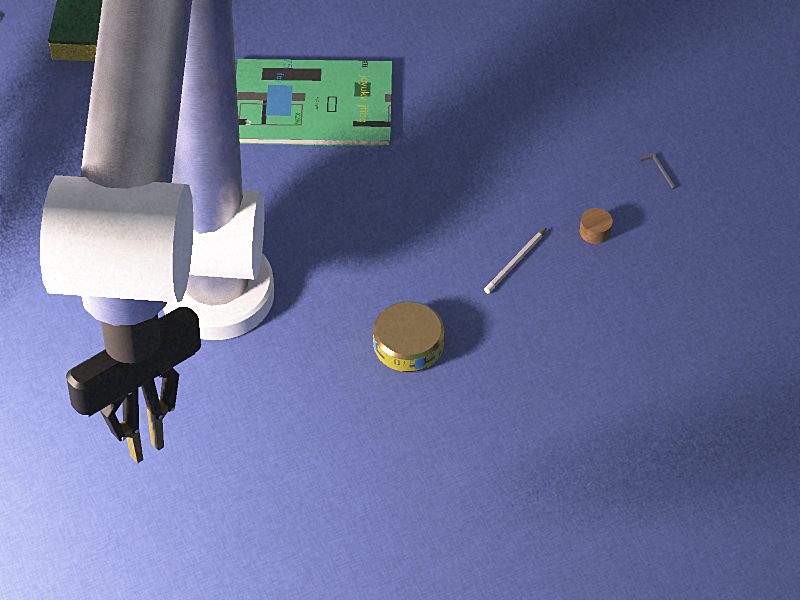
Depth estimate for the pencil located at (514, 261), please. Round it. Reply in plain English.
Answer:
8 feet, roughly.
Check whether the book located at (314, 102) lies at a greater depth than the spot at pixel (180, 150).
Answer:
yes
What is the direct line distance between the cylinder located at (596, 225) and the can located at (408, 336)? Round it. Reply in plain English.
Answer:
1 foot
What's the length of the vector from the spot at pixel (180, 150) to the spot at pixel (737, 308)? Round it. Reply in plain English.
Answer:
The distance is about 2 feet.
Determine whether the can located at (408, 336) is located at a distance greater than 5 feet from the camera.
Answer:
yes
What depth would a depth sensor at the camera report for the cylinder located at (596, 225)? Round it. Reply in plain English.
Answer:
The depth is 8 feet.
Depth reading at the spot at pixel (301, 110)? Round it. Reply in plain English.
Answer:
Around 8 feet.
